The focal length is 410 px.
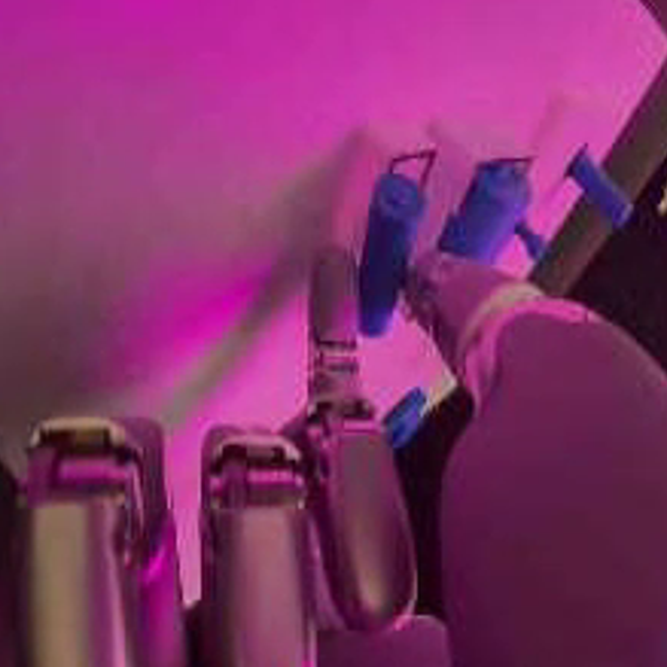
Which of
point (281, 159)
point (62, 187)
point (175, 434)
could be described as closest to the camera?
point (62, 187)

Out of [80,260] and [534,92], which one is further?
[534,92]

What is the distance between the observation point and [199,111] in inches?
3.12

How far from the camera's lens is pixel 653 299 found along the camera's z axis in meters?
1.325

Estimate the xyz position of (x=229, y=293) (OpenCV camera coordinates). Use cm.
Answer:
(-3.1, -1.0, 12.1)

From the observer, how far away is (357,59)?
0.310ft

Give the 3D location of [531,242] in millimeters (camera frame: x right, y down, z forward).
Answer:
(112, -44, 217)

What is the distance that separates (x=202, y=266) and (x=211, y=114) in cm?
3.5

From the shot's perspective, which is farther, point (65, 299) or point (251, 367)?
point (251, 367)

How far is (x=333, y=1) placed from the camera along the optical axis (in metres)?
0.080

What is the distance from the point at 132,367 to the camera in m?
0.111

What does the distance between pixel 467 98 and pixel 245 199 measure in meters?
0.081

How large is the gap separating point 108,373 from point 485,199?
0.121 metres

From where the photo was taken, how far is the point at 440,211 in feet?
0.441

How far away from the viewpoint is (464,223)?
13.5 cm

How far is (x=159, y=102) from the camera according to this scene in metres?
0.072

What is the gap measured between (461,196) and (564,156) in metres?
0.136

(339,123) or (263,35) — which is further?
(339,123)

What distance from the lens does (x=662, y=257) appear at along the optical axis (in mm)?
1375

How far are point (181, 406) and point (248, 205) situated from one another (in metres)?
0.065

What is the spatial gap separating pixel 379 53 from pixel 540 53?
3.27 inches

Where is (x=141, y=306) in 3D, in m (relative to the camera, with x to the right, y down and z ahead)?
(-0.049, -0.006, 0.101)

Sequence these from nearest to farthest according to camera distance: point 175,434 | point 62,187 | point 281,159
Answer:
1. point 62,187
2. point 281,159
3. point 175,434
